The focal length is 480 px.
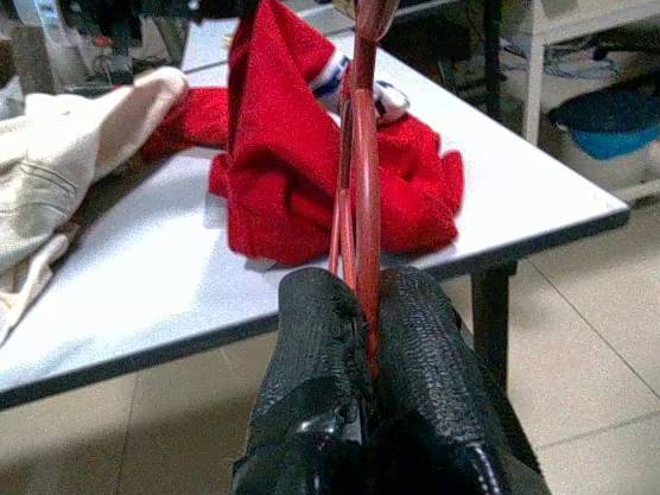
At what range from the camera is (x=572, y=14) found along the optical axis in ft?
3.34

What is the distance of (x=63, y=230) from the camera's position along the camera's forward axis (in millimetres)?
406

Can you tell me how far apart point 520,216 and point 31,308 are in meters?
0.35

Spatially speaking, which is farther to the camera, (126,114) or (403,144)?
(126,114)

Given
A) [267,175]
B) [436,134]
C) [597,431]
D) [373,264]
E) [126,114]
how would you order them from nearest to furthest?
[373,264] < [267,175] < [436,134] < [126,114] < [597,431]

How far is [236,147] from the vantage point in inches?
10.80

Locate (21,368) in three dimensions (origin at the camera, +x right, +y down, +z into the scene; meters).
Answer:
(-0.188, 0.074, 0.288)

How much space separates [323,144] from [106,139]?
0.27 meters

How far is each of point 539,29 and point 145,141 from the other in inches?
35.01

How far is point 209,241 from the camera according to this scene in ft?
1.21

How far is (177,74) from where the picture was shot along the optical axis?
53.4 centimetres

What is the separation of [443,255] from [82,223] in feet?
1.10

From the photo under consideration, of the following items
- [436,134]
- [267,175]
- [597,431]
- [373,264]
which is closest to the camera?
[373,264]

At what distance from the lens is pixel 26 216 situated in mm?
374

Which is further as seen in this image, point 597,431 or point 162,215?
point 597,431

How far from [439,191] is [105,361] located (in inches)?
9.49

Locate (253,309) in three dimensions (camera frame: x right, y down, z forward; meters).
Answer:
(-0.047, 0.038, 0.293)

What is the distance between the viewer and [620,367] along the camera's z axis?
1.03m

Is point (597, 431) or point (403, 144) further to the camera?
point (597, 431)

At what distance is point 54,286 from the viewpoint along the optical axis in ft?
1.18

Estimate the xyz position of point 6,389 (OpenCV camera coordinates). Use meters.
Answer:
(-0.189, 0.083, 0.276)

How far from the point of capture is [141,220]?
423 millimetres

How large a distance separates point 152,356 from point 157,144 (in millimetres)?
329
